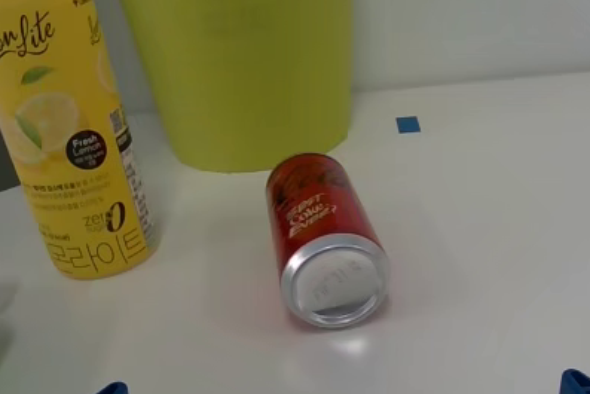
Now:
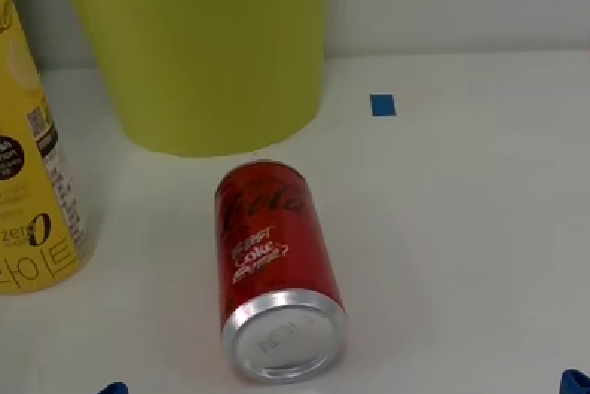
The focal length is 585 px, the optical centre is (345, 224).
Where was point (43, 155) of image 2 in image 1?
[121, 150]
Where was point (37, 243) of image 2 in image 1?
[114, 229]
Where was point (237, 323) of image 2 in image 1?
[294, 267]
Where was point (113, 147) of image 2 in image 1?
[169, 170]
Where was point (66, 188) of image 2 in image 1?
[137, 182]
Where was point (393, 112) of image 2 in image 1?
[417, 129]
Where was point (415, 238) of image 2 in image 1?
[445, 220]
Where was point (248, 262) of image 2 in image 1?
[302, 220]
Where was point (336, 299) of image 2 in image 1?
[379, 246]
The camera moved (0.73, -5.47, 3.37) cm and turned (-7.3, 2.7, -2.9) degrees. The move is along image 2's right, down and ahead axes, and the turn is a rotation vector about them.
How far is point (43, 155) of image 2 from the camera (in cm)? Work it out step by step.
Match in image 1: (121, 150)
Lens distortion: small
With the camera's turn undone = (121, 150) rotated by (7.3, -2.7, 2.9) degrees = (89, 58)
Parallax in y = 58 - 155 = -97 px
Pixels from centre = 58 - 224 = -166 px
Depth = (focal length × move down - pixels from centre × move ahead) / parallax = (585 × (-5.47) - (-166) × 3.37) / (-97) = (-3199.95 - (-559.42)) / (-97) = -2640.53 / (-97) = 27.2 cm
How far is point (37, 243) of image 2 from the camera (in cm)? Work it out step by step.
Match in image 1: (114, 229)
Lens distortion: small
With the camera's turn undone = (114, 229) rotated by (7.3, -2.7, 2.9) degrees = (81, 141)
Parallax in y = 141 - 243 = -102 px
Pixels from centre = 141 - 224 = -83 px
Depth = (focal length × move down - pixels from centre × move ahead) / parallax = (585 × (-5.47) - (-83) × 3.37) / (-102) = (-3199.95 - (-279.71)) / (-102) = -2920.24 / (-102) = 28.6 cm
